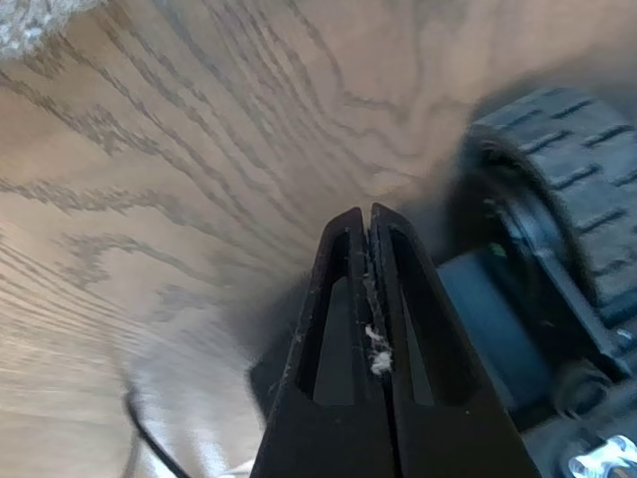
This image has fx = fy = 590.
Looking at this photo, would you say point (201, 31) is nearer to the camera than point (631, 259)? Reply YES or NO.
YES
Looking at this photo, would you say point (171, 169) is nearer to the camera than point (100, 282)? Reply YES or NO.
YES
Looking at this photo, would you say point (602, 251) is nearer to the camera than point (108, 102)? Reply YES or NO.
NO
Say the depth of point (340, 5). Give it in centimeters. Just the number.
25.0
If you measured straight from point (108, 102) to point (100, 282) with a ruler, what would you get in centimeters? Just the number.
14.2
